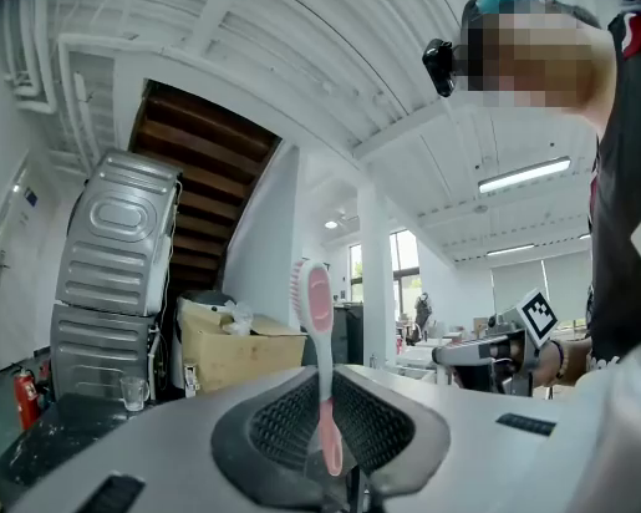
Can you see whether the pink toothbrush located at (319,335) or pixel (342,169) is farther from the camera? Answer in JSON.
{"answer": "pixel (342,169)"}
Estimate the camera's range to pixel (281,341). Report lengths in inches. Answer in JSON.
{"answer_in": 32.7}
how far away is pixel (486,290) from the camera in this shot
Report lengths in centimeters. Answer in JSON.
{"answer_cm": 432.8}
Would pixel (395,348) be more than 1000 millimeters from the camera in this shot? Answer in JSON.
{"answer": true}
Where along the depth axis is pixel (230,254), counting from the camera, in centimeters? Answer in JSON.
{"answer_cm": 254.1}
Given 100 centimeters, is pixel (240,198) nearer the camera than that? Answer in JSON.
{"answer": false}
